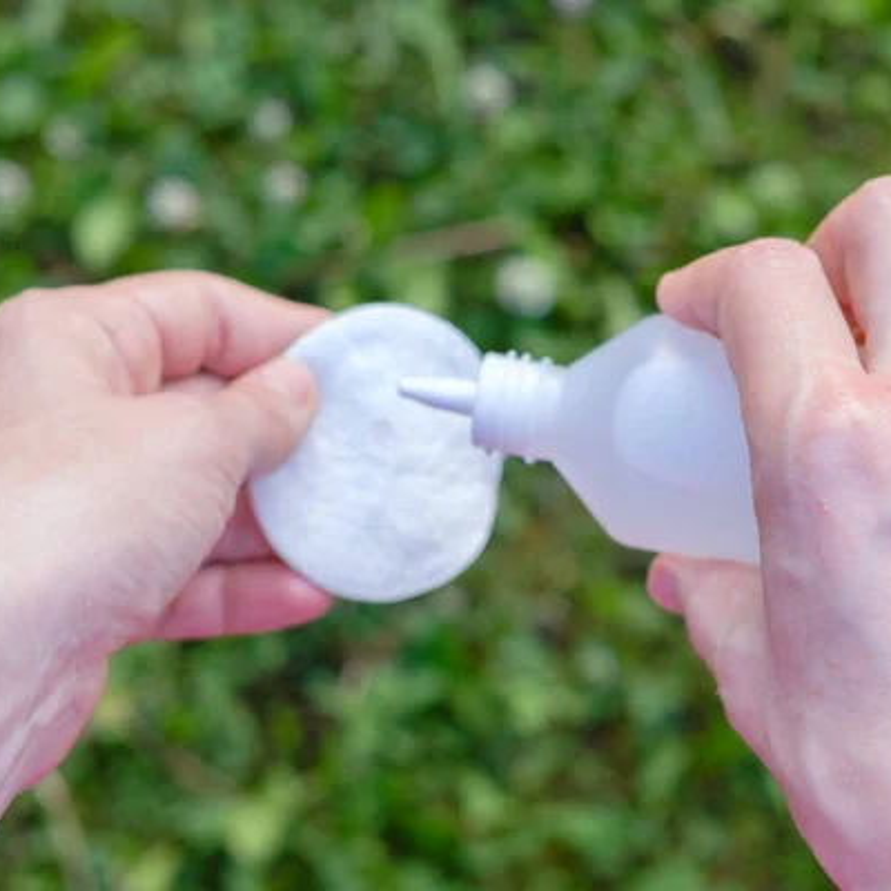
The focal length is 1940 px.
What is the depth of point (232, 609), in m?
0.405
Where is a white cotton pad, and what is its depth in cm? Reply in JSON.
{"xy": [382, 464], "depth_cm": 39.4}
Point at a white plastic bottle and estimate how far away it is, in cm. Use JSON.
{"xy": [624, 433], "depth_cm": 33.7}
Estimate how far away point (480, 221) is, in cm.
51.1
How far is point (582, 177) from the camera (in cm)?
51.4
